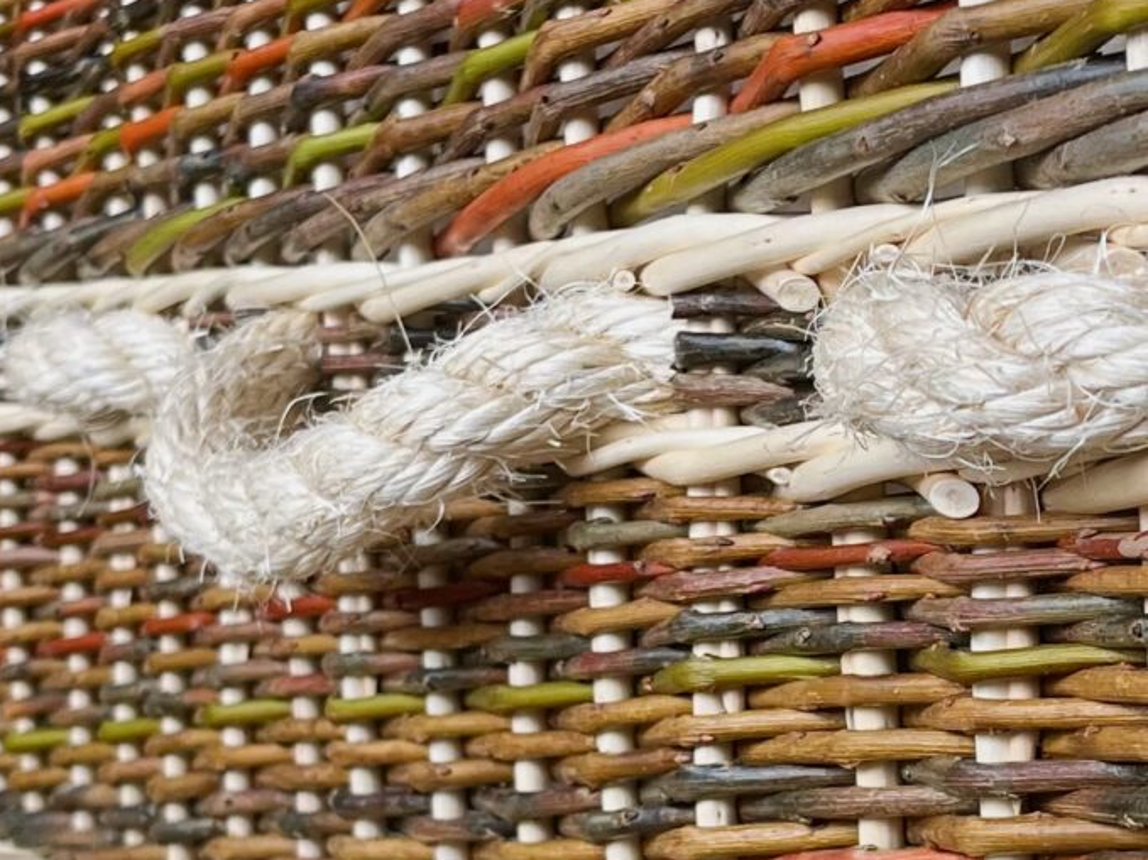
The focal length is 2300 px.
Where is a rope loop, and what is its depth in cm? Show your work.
Location: (394, 435)
Endpoints: (154, 507), (668, 345)
Apparent size = √((668 − 154)² + (507 − 345)²) = 539 px
True size ≈ 11.0 cm
Depth = focal length × true size / apparent size = 2300 × 11.0 / 539 = 46.9 cm
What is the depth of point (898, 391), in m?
0.407
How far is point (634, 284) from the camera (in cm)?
47.3
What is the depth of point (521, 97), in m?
0.499
